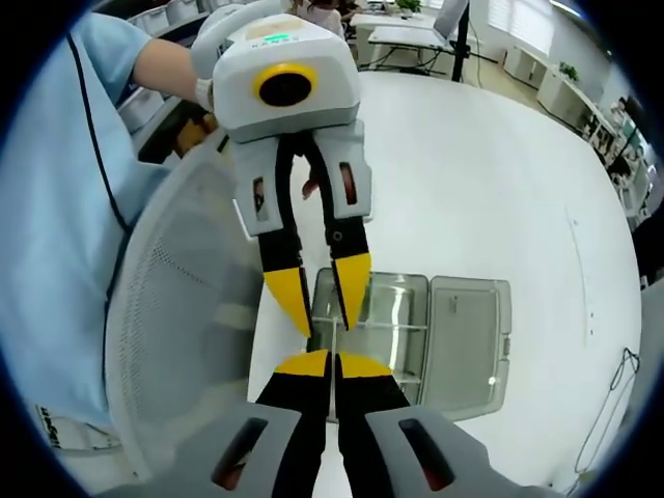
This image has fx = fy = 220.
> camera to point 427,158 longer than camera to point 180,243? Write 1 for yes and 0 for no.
1
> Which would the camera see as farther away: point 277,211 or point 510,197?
point 510,197
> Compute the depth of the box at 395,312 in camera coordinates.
around 24.2 centimeters
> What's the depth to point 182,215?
around 20.9 centimeters
